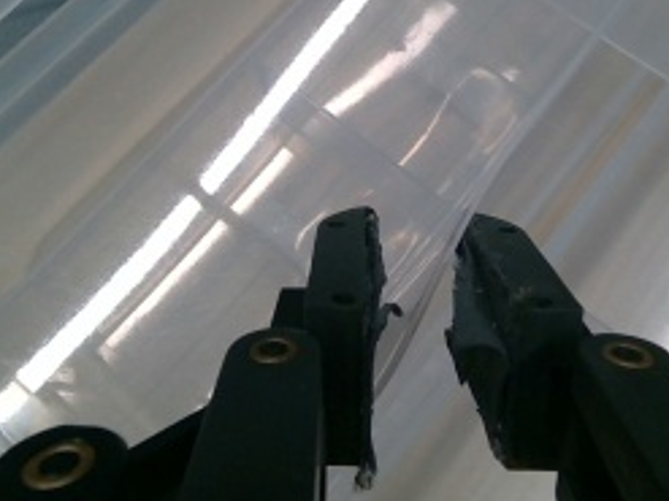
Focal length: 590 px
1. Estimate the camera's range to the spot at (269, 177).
28.7 centimetres.
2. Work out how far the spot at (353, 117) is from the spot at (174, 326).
13.1 centimetres.
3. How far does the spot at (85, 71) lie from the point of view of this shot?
30.8 centimetres.
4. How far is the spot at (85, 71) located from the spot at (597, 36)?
26.6 centimetres.
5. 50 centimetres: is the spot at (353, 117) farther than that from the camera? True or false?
False.
